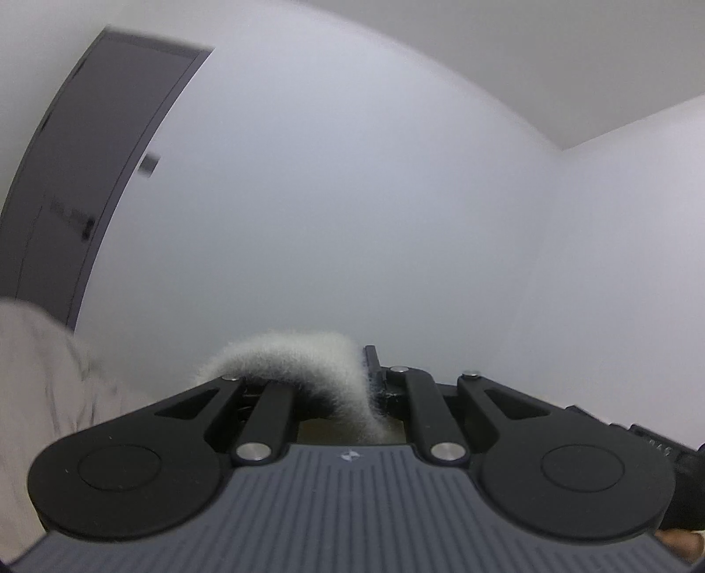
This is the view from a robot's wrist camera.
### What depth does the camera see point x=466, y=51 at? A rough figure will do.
1.3 m

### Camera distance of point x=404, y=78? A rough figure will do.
1.5 m

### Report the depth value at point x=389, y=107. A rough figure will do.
1.5 m

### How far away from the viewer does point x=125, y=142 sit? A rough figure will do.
1.3 m

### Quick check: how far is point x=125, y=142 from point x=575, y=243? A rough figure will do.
2.3 m

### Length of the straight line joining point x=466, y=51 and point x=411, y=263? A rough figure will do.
1.2 m

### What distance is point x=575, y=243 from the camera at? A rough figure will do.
1.4 m

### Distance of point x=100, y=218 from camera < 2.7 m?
yes

